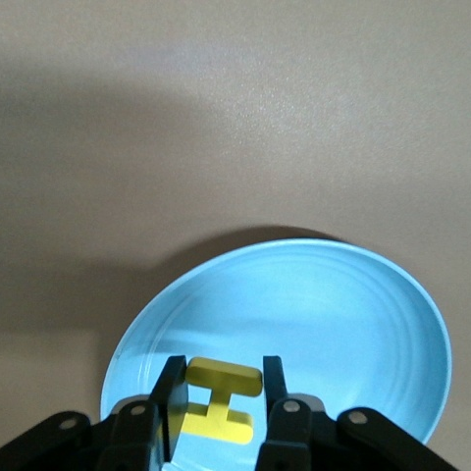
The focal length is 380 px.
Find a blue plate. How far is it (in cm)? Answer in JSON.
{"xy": [357, 333], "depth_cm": 22.6}
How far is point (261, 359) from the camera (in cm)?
22.1
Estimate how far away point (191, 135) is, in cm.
18.1
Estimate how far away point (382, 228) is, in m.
0.21
